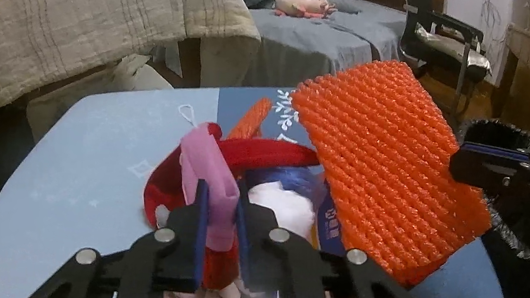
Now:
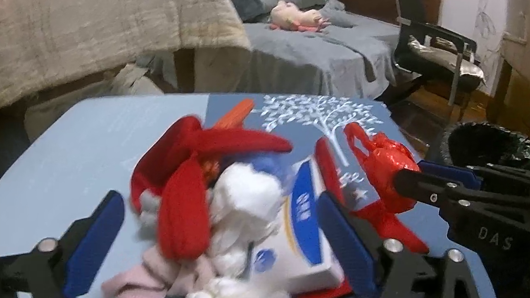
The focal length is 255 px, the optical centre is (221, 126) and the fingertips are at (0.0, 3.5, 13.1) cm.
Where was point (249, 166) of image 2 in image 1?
[277, 184]
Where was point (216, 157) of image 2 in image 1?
[238, 171]
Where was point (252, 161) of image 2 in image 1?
[279, 177]
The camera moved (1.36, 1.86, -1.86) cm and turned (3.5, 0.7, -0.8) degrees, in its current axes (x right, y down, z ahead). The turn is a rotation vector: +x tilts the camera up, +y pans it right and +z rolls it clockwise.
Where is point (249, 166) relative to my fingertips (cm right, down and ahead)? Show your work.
In image 1: (277, 184)
Lens distortion: small
Corrected for the turn = (277, 184) rotated by (-3.5, -0.7, 0.8) degrees = (274, 201)
Shift in y = 201 - 166 = 35 px
Pixels from centre = 201 - 126 = 75 px
Depth = (focal length * move down - pixels from centre * move ahead) / shift = (255 * 1.86 - 75 * (-1.86)) / 35 = (474.3 - (-139.5)) / 35 = 613.8 / 35 = 17.5 cm
Right of the camera = (x - centre x) * depth / focal length = (249 - 221) * 17.5 / 255 = 1.9 cm
Down from the camera = (y - centre y) * depth / focal length = (166 - 126) * 17.5 / 255 = 2.7 cm
From the fingertips = (right, down, depth) - fingertips = (1.9, 2.7, 17.5) - (0.0, 3.5, 13.1) = (1.9, -0.8, 4.4) cm
Would the fingertips close on that exact spot? no
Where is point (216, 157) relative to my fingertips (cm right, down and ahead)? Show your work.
In image 1: (238, 171)
Lens distortion: small
Corrected for the turn = (238, 171) rotated by (-3.5, -0.7, 0.8) degrees = (234, 187)
Shift in y = 187 - 157 = 30 px
Pixels from centre = 187 - 126 = 61 px
Depth = (focal length * move down - pixels from centre * move ahead) / shift = (255 * 1.86 - 61 * (-1.86)) / 30 = (474.3 - (-113.46)) / 30 = 587.76 / 30 = 19.6 cm
Right of the camera = (x - centre x) * depth / focal length = (216 - 221) * 19.6 / 255 = -0.4 cm
Down from the camera = (y - centre y) * depth / focal length = (157 - 126) * 19.6 / 255 = 2.4 cm
From the fingertips = (right, down, depth) - fingertips = (-0.4, 2.4, 19.6) - (0.0, 3.5, 13.1) = (-0.4, -1.1, 6.5) cm
Would the fingertips close on that exact spot? no
